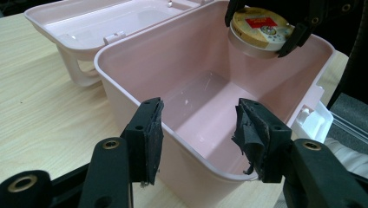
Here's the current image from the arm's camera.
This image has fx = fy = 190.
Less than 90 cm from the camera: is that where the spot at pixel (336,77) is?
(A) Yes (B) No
(A) Yes
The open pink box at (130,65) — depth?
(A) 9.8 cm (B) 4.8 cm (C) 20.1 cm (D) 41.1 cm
(C) 20.1 cm
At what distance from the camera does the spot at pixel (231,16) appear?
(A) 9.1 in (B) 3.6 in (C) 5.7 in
(A) 9.1 in
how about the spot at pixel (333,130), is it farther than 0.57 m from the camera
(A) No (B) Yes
(B) Yes
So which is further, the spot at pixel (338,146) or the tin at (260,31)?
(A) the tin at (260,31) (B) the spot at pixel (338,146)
(B) the spot at pixel (338,146)
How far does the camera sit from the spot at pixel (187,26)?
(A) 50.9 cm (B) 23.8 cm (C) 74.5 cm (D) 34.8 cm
(B) 23.8 cm
